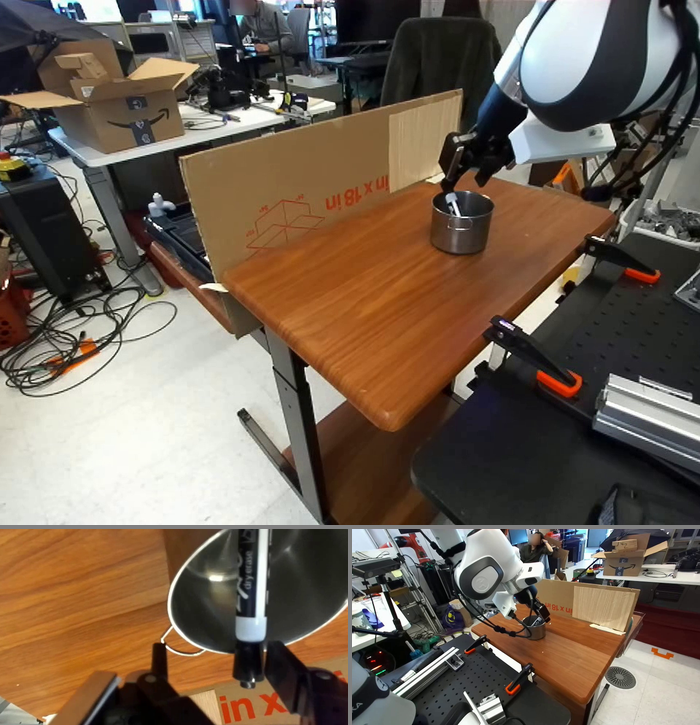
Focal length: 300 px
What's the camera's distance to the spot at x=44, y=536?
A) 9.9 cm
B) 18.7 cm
B
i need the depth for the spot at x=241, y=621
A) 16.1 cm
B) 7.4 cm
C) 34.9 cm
A
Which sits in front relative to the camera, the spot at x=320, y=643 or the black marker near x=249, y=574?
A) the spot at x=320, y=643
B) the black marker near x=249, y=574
B
